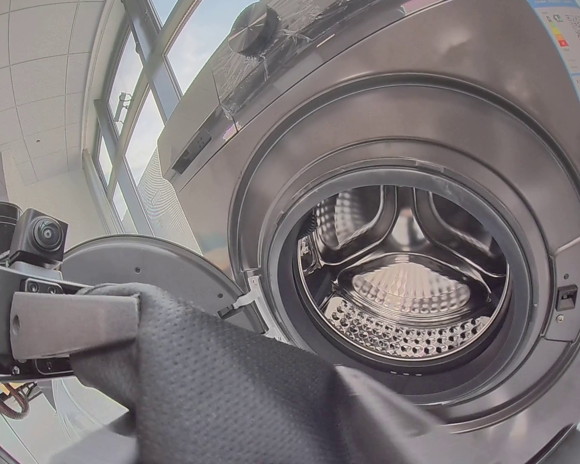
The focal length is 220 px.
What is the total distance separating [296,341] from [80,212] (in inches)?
166.13

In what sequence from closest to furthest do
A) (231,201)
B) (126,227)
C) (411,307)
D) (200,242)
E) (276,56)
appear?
(276,56)
(231,201)
(200,242)
(411,307)
(126,227)

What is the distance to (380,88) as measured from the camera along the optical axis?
15.7 cm

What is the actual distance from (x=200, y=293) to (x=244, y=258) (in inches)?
3.37

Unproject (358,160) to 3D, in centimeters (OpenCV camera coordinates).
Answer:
(6.2, -6.5, 19.3)

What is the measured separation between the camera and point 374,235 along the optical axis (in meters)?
0.502

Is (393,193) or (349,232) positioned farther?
(349,232)

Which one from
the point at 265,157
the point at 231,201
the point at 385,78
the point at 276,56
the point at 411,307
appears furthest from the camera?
the point at 411,307

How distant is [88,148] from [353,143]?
14.862 feet

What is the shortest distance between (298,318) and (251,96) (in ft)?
1.058

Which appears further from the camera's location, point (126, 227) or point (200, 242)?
point (126, 227)

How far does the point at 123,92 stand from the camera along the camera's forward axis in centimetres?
158.3

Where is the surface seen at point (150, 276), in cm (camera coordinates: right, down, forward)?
(-19.9, 6.1, 26.9)

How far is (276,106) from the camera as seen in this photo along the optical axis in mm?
208

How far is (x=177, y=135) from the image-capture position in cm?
31.1

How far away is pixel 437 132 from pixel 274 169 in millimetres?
164

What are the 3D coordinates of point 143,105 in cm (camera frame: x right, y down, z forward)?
(-130.0, -120.7, 159.2)

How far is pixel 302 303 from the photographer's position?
1.209 ft

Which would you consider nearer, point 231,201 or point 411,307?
point 231,201

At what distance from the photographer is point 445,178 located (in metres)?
0.154

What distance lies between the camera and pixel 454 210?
0.387 metres

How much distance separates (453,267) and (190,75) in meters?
1.684

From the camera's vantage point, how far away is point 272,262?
299 mm
